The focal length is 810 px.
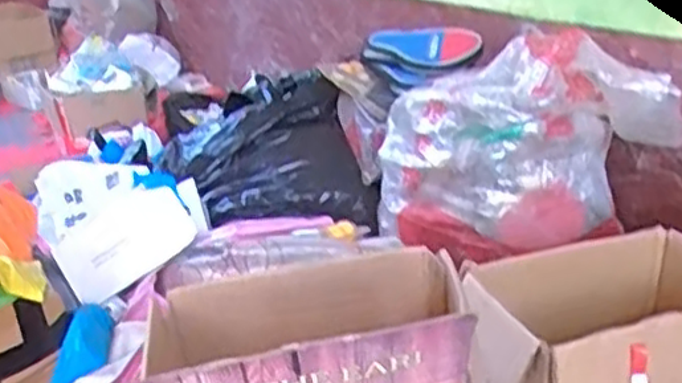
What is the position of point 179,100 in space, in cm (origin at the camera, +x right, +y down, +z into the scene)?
(-52.9, -29.9, 263.5)

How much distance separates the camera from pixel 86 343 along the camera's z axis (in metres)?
1.17

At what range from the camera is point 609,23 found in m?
1.70

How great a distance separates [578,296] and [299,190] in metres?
0.61

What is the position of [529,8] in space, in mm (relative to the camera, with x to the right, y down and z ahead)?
(413, -403, 1854)

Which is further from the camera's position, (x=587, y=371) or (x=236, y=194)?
(x=236, y=194)

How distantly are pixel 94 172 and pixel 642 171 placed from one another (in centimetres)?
116.9

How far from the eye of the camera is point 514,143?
1386 millimetres

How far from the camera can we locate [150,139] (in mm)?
2235

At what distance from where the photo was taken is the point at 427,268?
3.057ft

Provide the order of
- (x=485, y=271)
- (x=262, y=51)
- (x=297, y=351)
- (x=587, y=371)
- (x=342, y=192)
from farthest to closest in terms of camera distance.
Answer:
(x=262, y=51), (x=342, y=192), (x=485, y=271), (x=587, y=371), (x=297, y=351)

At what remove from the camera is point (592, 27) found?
1.73 metres

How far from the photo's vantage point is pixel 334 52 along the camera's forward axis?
2530 millimetres

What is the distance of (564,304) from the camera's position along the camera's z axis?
128.2cm

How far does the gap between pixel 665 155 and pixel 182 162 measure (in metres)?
1.02

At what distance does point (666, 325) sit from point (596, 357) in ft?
0.35

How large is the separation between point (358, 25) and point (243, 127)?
832 mm

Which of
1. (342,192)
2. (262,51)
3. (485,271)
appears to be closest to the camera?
(485,271)

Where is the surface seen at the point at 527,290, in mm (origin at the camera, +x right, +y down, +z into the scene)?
(281, 151, 1243)

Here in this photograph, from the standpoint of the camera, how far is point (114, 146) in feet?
7.36

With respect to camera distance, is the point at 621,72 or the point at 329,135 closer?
the point at 621,72

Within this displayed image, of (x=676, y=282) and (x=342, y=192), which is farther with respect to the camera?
(x=342, y=192)

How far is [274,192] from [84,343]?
585mm
